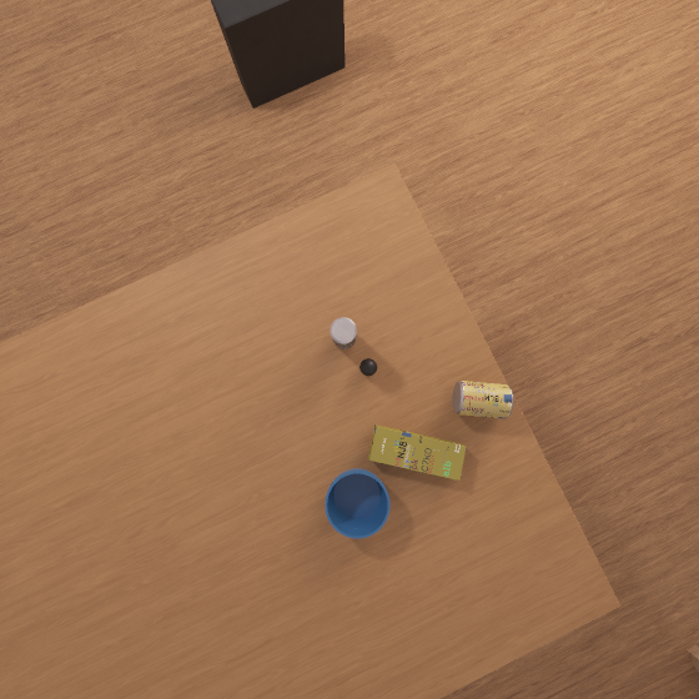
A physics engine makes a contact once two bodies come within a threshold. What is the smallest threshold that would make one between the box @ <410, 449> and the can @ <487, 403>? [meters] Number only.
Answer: 0.062
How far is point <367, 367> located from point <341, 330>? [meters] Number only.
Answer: 0.130
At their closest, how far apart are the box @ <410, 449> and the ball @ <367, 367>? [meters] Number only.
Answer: 0.110
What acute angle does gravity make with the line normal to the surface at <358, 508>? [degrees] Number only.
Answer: 0
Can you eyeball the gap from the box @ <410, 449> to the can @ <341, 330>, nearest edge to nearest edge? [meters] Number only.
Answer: 0.182
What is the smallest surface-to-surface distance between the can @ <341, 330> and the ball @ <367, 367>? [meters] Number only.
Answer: 0.041
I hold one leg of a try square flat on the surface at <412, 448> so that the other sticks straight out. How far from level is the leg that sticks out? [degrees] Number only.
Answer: 90
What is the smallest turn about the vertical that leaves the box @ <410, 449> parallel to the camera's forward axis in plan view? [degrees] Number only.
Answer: 74
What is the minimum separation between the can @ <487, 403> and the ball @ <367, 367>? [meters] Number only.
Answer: 0.178
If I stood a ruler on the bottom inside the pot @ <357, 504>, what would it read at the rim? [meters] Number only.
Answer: 0.066
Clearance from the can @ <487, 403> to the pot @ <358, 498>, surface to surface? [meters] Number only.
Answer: 0.217
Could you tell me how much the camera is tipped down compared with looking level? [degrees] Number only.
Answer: 85
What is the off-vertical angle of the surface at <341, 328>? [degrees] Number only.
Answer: 89
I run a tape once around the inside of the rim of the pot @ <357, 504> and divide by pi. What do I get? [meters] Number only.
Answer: 0.124
